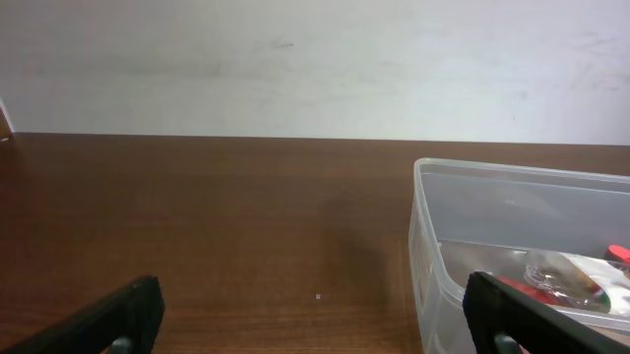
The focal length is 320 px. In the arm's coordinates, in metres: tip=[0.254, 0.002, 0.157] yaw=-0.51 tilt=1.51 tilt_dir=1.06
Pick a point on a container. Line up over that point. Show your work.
Container: at (495, 210)
Where the gripper would land: below the picture
Error right in the picture: about 0.199 m
Error up in the picture: about 0.216 m
Picture right, in the arm's axes = (cos(yaw), sin(yaw)) = (cos(-0.51), sin(-0.51)) = (0.873, -0.488)
Picture up, in the arm's axes = (-sin(yaw), cos(yaw)) = (0.488, 0.873)
Move = error right * picture right + error up * picture up = 0.199 * (0.873, -0.488) + 0.216 * (0.488, 0.873) = (0.279, 0.091) m
Target = tip + move = (0.254, 0.002) + (0.279, 0.091) = (0.533, 0.093) m
Distance to move = sqrt(0.279^2 + 0.091^2) = 0.293 m
Already lined up (within 0.02 m)? 0.293 >= 0.02, so no
